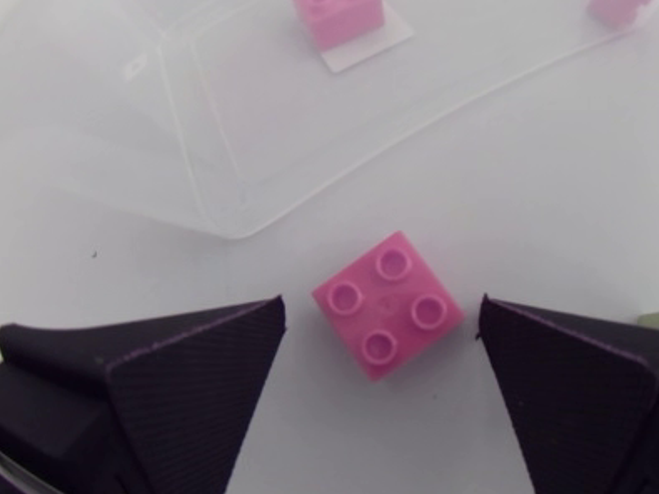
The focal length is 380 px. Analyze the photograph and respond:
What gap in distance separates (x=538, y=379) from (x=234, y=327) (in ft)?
0.216

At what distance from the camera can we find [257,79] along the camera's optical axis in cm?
15.2

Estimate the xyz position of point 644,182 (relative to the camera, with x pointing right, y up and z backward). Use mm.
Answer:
(116, 21, -103)

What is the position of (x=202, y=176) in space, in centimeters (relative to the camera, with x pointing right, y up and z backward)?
(-5.2, 2.8, -14.7)

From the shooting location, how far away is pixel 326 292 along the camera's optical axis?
10.3 cm

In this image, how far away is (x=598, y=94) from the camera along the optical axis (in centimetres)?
11.4

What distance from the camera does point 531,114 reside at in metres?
0.120

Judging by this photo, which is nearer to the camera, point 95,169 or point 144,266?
point 144,266

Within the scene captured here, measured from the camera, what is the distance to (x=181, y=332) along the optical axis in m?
0.064

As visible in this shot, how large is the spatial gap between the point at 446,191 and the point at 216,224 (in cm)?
8.5

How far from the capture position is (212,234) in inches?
5.51

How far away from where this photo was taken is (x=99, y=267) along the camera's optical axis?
0.152 m

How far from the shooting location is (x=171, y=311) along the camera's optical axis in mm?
138

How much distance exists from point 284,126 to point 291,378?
9.3 centimetres

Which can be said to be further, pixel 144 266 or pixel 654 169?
pixel 144 266

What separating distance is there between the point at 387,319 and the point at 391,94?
86 mm

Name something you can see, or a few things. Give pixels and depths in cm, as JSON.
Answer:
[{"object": "container", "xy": [197, 104], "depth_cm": 15.7}, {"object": "pink brick", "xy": [387, 299], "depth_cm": 9.9}]
